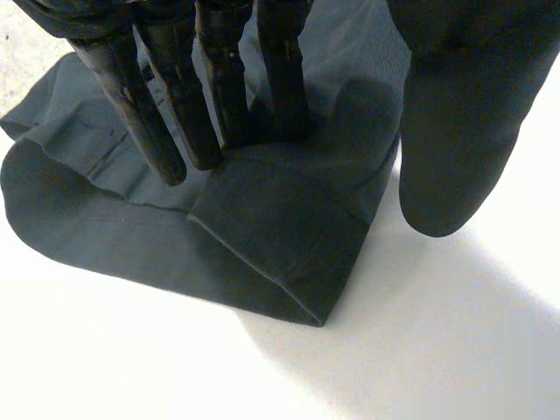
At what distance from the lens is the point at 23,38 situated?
0.622 metres

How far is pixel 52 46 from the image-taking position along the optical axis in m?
0.646

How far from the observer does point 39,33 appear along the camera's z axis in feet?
2.068
